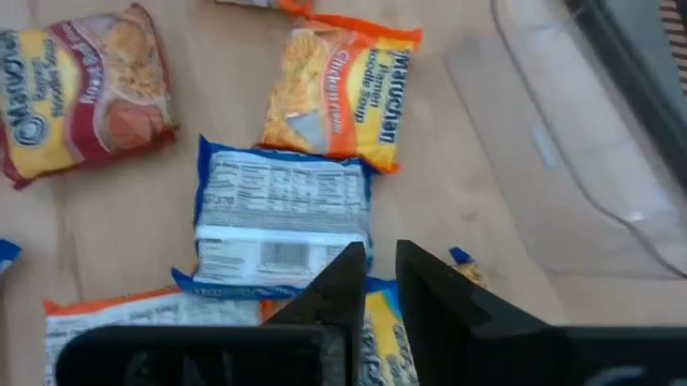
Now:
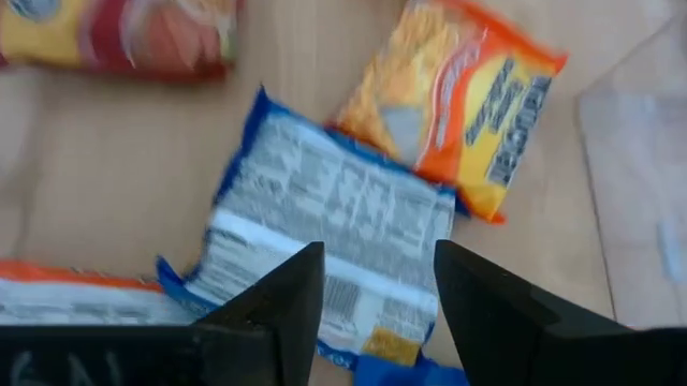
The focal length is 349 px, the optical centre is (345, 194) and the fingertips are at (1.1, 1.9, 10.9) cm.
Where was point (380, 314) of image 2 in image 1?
[325, 257]
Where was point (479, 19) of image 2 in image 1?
[342, 28]
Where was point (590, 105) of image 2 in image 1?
[456, 56]
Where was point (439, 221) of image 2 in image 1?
[350, 183]
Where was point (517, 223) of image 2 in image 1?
[420, 165]
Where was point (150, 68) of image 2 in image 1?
[121, 150]
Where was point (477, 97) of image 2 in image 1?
[355, 86]
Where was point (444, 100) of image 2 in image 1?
[332, 97]
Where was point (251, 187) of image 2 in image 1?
[214, 205]
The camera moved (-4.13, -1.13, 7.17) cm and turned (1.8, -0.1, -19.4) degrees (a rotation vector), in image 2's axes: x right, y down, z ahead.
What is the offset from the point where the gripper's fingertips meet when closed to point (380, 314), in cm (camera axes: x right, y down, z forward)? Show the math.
In image 1: (325, 257)
Lens distortion: small
Without the rotation = (325, 257) rotated by (-1.8, 0.1, 19.4) degrees = (304, 258)
Parallax in x = 304 - 380 = -76 px
Pixels from centre = 304 - 345 = -41 px
Depth = (focal length · move right - pixels from centre · move ahead) / parallax = (349 · (-4.13) - (-41) · 7.17) / (-76) = (-1441.37 - (-293.97)) / (-76) = -1147.4 / (-76) = 15.1 cm
Right of the camera = (x - centre x) · depth / focal length = (380 - 345) · 15.1 / 349 = 1.5 cm
Down from the camera = (y - centre y) · depth / focal length = (314 - 194) · 15.1 / 349 = 5.2 cm
Offset = (right, down, depth) - fingertips = (1.5, 5.2, 15.1) - (1.1, 1.9, 10.9) = (0.4, 3.3, 4.2) cm
Between the fingers? no
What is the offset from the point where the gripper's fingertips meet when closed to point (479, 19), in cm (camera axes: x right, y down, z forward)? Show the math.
In image 1: (342, 28)
Lens distortion: small
Without the rotation = (342, 28) rotated by (-1.8, 0.1, 19.4) degrees = (395, 49)
Parallax in x = 395 - 479 = -84 px
Pixels from centre = 395 - 345 = 50 px
Depth = (focal length · move right - pixels from centre · move ahead) / parallax = (349 · (-4.13) - 50 · 7.17) / (-84) = (-1441.37 - 358.5) / (-84) = -1799.87 / (-84) = 21.4 cm
Right of the camera ≈ 8.3 cm
Down from the camera ≈ -10.9 cm
Offset = (right, down, depth) - fingertips = (8.3, -10.9, 21.4) - (1.1, 1.9, 10.9) = (7.2, -12.8, 10.5) cm
Between the fingers? no
